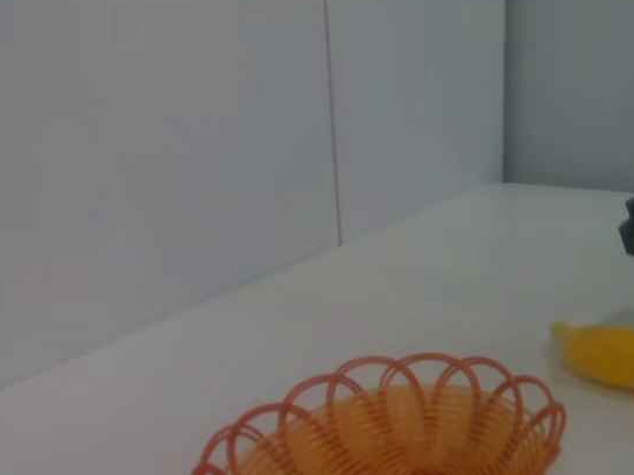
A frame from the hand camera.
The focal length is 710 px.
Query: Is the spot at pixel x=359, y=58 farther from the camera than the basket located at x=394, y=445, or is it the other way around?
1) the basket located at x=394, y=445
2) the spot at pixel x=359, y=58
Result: 2) the spot at pixel x=359, y=58
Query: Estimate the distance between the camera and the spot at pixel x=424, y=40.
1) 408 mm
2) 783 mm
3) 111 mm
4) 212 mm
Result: 2) 783 mm
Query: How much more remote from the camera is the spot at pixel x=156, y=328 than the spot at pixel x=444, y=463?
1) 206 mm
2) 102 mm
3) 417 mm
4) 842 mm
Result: 1) 206 mm
